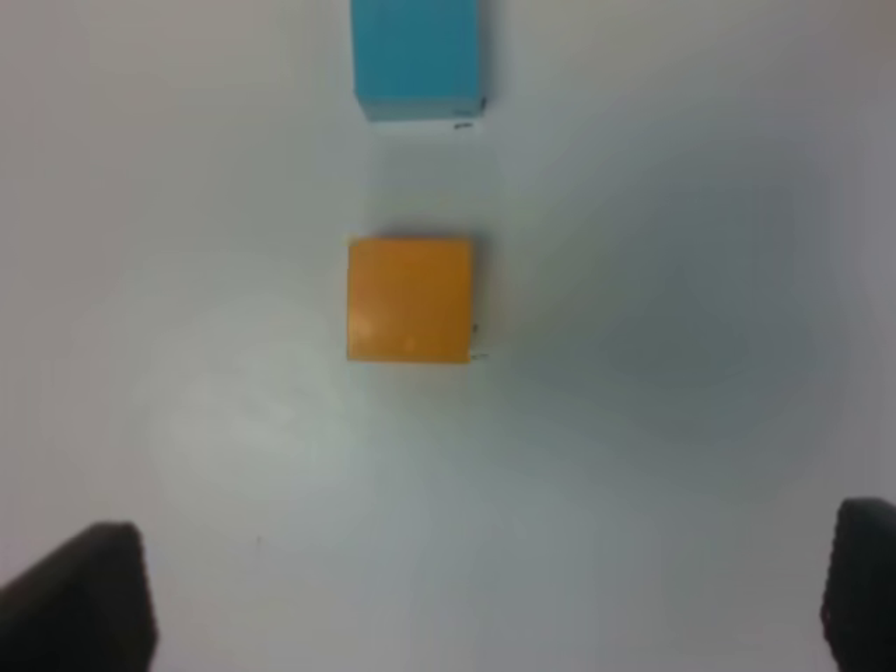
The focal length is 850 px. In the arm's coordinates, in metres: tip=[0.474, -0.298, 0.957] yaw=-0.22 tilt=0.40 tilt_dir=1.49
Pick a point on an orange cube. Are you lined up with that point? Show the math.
Orange cube: pixel (409, 297)
Going straight down, the gripper lands at: (469, 415)
Offset right in the picture ≈ -0.020 m
Offset up in the picture ≈ 0.043 m
Picture right, in the arm's axes = (cos(yaw), sin(yaw)) = (cos(-0.22), sin(-0.22)) = (0.976, -0.218)
Picture up, in the arm's axes = (-sin(yaw), cos(yaw)) = (0.218, 0.976)
Move = offset right × picture right + offset up × picture up = -0.020 × (0.976, -0.218) + 0.043 × (0.218, 0.976) = (-0.010, 0.046) m
New position = tip + move = (0.474, -0.298) + (-0.010, 0.046) = (0.464, -0.252) m
Length of the move = √((-0.010)² + 0.046²) = 0.047 m
Lined up (within 0.02 m)? 0.047 ≥ 0.02, so no
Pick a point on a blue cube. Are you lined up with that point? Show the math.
Blue cube: pixel (415, 56)
Going straight down, the gripper lands at: (469, 415)
Offset right in the picture ≈ -0.019 m
Offset up in the picture ≈ 0.121 m
Picture right, in the arm's axes = (cos(yaw), sin(yaw)) = (cos(-0.22), sin(-0.22)) = (0.976, -0.218)
Picture up, in the arm's axes = (-sin(yaw), cos(yaw)) = (0.218, 0.976)
Move = offset right × picture right + offset up × picture up = -0.019 × (0.976, -0.218) + 0.121 × (0.218, 0.976) = (0.008, 0.122) m
New position = tip + move = (0.474, -0.298) + (0.008, 0.122) = (0.482, -0.176) m
Length of the move = √(0.008² + 0.122²) = 0.122 m
Lined up (within 0.02 m)? 0.122 ≥ 0.02, so no
